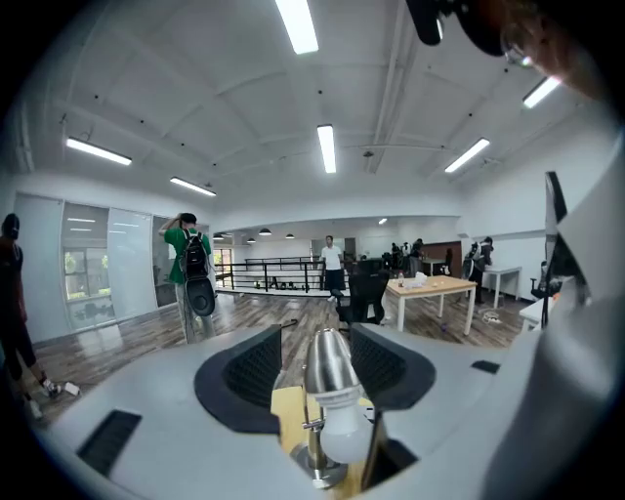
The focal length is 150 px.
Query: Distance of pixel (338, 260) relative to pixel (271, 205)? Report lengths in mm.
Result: 2461
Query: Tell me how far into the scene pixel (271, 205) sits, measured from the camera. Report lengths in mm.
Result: 4119
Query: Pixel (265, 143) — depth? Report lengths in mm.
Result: 2799
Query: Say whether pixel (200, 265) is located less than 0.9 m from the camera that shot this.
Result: No
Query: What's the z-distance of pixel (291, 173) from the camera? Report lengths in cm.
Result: 396.1
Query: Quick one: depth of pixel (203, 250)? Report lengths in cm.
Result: 149.7
